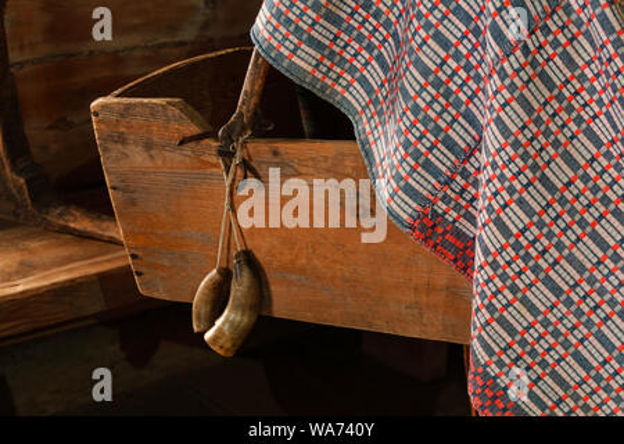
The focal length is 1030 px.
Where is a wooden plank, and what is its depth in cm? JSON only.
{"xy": [289, 258], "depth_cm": 118.2}
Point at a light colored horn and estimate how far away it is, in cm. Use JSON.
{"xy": [210, 299], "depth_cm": 118.3}
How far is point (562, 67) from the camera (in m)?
0.970
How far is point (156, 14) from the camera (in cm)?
168.3
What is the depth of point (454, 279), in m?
1.124
